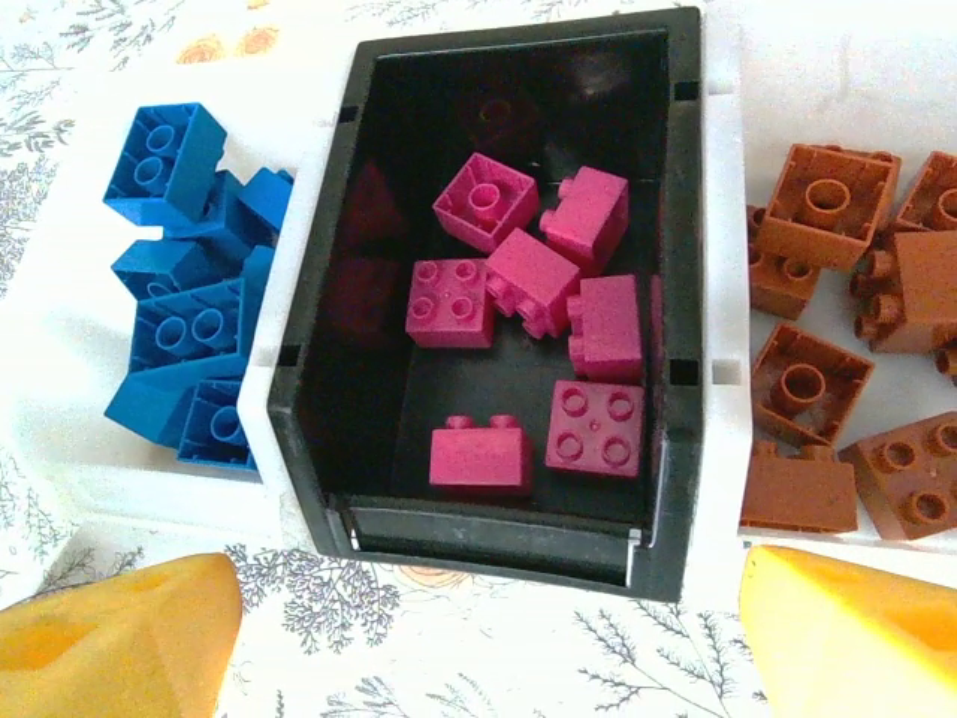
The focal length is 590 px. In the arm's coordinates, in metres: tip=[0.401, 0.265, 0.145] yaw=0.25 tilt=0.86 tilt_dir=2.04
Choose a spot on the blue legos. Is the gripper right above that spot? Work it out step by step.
Blue legos: at (180, 329)
Where the gripper would land: (564, 591)
Error right in the image ≈ -0.139 m
Error up in the image ≈ 0.097 m
Image right, in the arm's axes = (cos(yaw), sin(yaw)) = (cos(0.25), sin(0.25)) = (0.969, 0.247)
Image up, in the arm's axes = (-sin(yaw), cos(yaw)) = (-0.247, 0.969)
Move = error right × image right + error up × image up = -0.139 × (0.969, 0.247) + 0.097 × (-0.247, 0.969) = (-0.159, 0.060) m
Target = tip + move = (0.401, 0.265) + (-0.159, 0.060) = (0.242, 0.325) m
Distance to move = √((-0.159)² + 0.060²) = 0.170 m
Lined up (within 0.02 m)? 0.170 ≥ 0.02, so no
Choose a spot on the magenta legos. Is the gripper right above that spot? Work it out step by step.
Magenta legos: at (524, 284)
Where the gripper would land: (564, 591)
Error right in the image ≈ -0.007 m
Error up in the image ≈ 0.104 m
Image right, in the arm's axes = (cos(yaw), sin(yaw)) = (cos(0.25), sin(0.25)) = (0.969, 0.247)
Image up, in the arm's axes = (-sin(yaw), cos(yaw)) = (-0.247, 0.969)
Move = error right × image right + error up × image up = -0.007 × (0.969, 0.247) + 0.104 × (-0.247, 0.969) = (-0.032, 0.099) m
Target = tip + move = (0.401, 0.265) + (-0.032, 0.099) = (0.369, 0.364) m
Distance to move = √((-0.032)² + 0.099²) = 0.104 m
Lined up (within 0.02 m)? 0.104 ≥ 0.02, so no
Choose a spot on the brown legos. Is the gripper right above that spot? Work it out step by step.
Brown legos: at (815, 374)
Where the gripper would land: (564, 591)
Error right in the image ≈ 0.086 m
Error up in the image ≈ 0.064 m
Image right, in the arm's axes = (cos(yaw), sin(yaw)) = (cos(0.25), sin(0.25)) = (0.969, 0.247)
Image up, in the arm's axes = (-sin(yaw), cos(yaw)) = (-0.247, 0.969)
Move = error right × image right + error up × image up = 0.086 × (0.969, 0.247) + 0.064 × (-0.247, 0.969) = (0.068, 0.083) m
Target = tip + move = (0.401, 0.265) + (0.068, 0.083) = (0.469, 0.348) m
Distance to move = √(0.068² + 0.083²) = 0.107 m
Lined up (within 0.02 m)? 0.107 ≥ 0.02, so no
